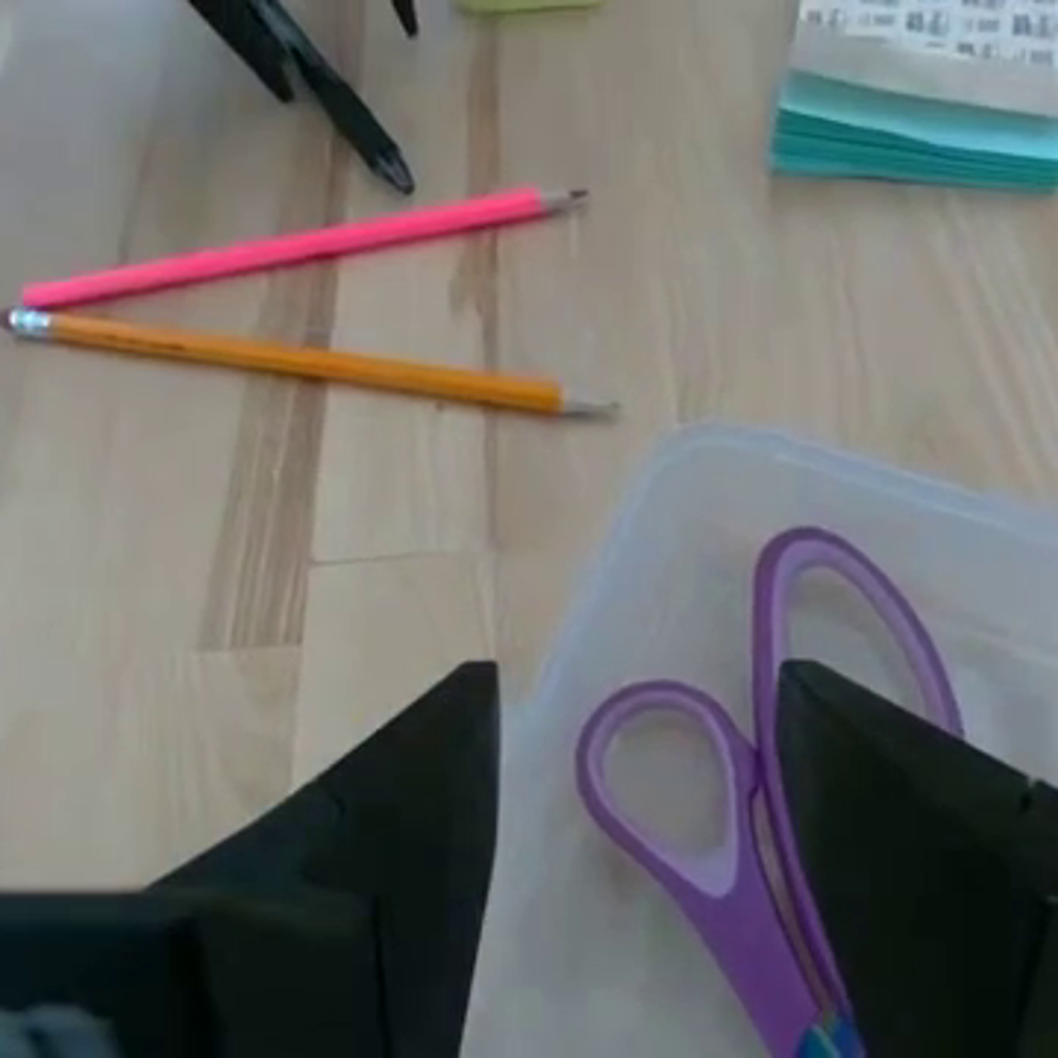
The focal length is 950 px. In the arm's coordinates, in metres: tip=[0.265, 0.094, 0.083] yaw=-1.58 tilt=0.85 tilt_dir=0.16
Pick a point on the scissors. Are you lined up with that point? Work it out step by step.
Scissors: at (721, 883)
Where the gripper would land if lowered vertically: (686, 833)
Error right in the image ≈ 0.006 m
Error up in the image ≈ -0.010 m
Image right, in the arm's axes = (cos(yaw), sin(yaw)) = (cos(-1.58), sin(-1.58)) = (-0.009, -1.000)
Image up, in the arm's axes = (-sin(yaw), cos(yaw)) = (1.000, -0.009)
Move = error right × image right + error up × image up = 0.006 × (-0.009, -1.000) + (-0.010) × (1.000, -0.009) = (-0.010, -0.006) m
Goal = tip + move = (0.265, 0.094) + (-0.010, -0.006) = (0.255, 0.088) m
Distance to move = √((-0.010)² + (-0.006)²) = 0.012 m
Lined up (within 0.02 m)? 0.012 < 0.02, so yes
